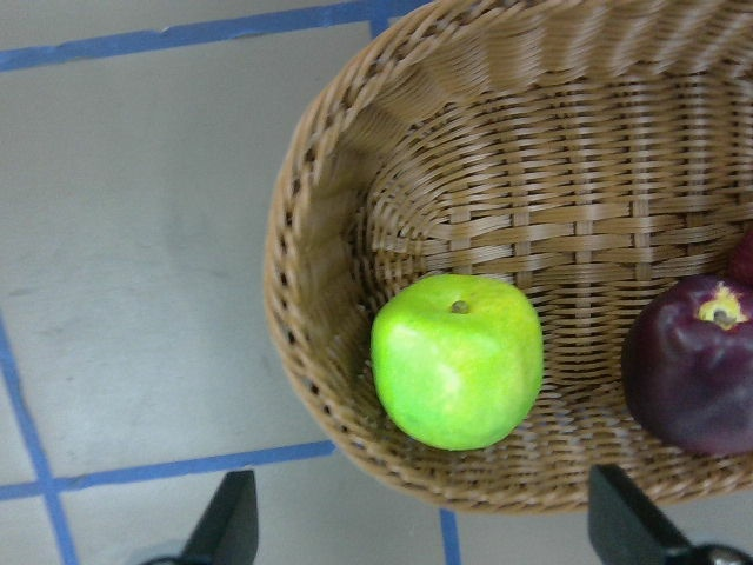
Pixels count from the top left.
the maroon apple at (695, 377) camera depth: 9.8 inches
forward gap from the gripper tips along the tool axis to the basket at (565, 178): 5.4 inches
the green apple at (457, 359) distance from fingertips: 3.2 inches
gripper aim correction toward the basket at (565, 178): 3.3 inches right, 3.8 inches up
up-down alignment to the maroon apple at (695, 377), tool frame: 0.2 inches up
side shift to align with the maroon apple at (695, 377): 5.2 inches right
